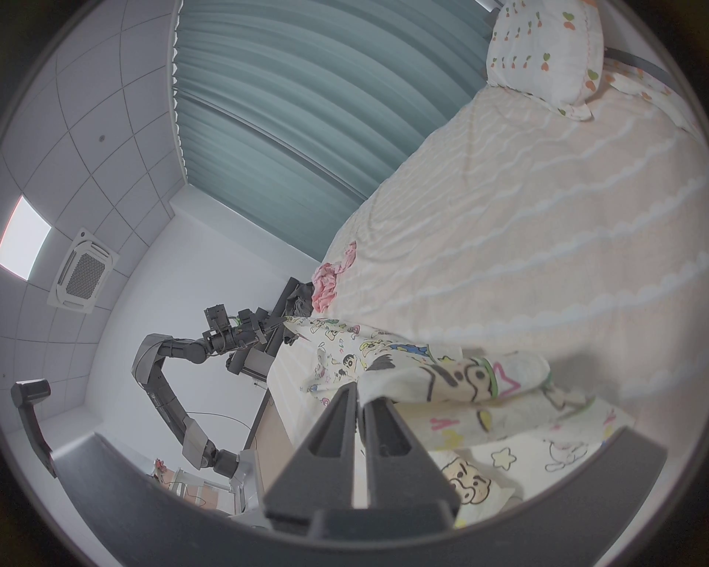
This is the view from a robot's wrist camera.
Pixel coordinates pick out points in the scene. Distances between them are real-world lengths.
Q1. how far away is pixel (228, 426) from pixel (474, 318)
Answer in a sentence.
A1. The actual distance between pixel (474, 318) and pixel (228, 426) is close to 350.0 centimeters.

Q2. Which one is more distant from the lens: pixel (264, 246) or pixel (474, 318)? Answer in a sentence.
A2. When pixel (264, 246) and pixel (474, 318) are compared by camera distance, the farther is pixel (264, 246).

Q3. In terms of depth, which comes first from the camera: pixel (310, 297) or pixel (228, 426)? Answer in a sentence.
A3. In the comparison between pixel (310, 297) and pixel (228, 426), the closer to the camera is pixel (310, 297).

Q4. Looking at this photo, what's the depth of pixel (350, 303)? Tell me briefly.
A4. The range from the camera to pixel (350, 303) is 59.0 centimeters.

Q5. What's the depth to pixel (380, 167)? Tell me briefly.
A5. The distance from the camera to pixel (380, 167) is 138.1 centimeters.

Q6. Where along the depth axis is pixel (322, 115), counting from the camera? Tell me briefly.
A6. Pixel (322, 115) lies at roughly 111.8 centimeters from the camera.

